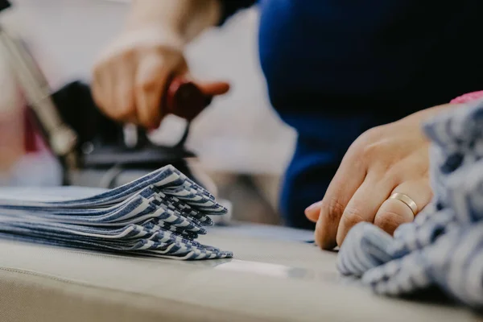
> What distance is the gold wedding ring from the camera at?
A: 10.3 inches
B: 22.3 inches
C: 7.0 inches
D: 15.2 inches
B
> What is the real-world size of the gold wedding ring at its longest?
0.8 inches.
